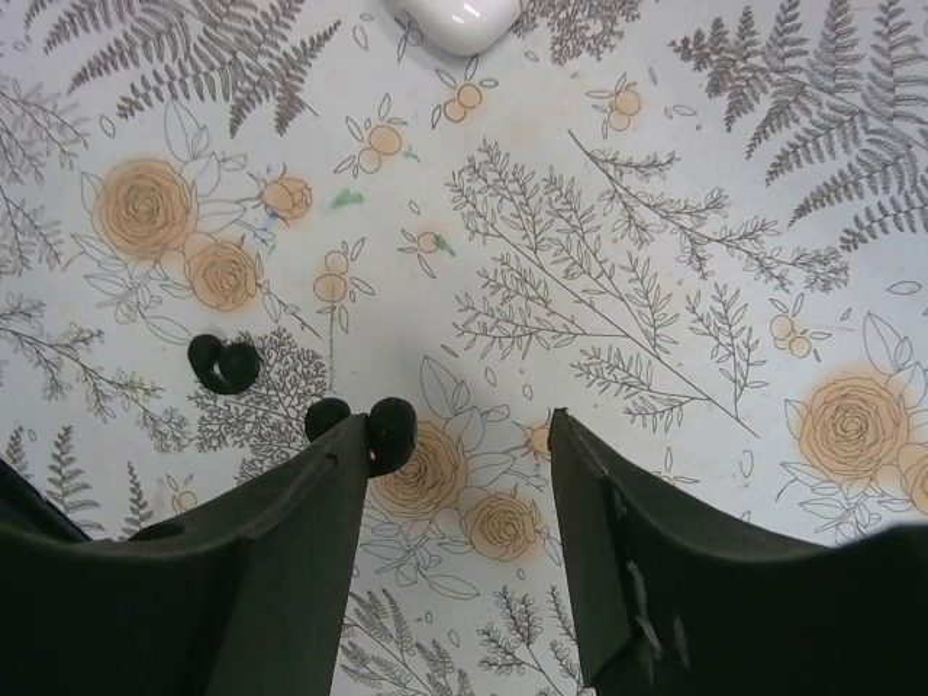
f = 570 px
width (the black earbud at (226, 370)) ... 2.6 centimeters
estimated 3D distance, the black earbud at (226, 370) to the white charging case at (461, 28) ... 15.0 centimeters
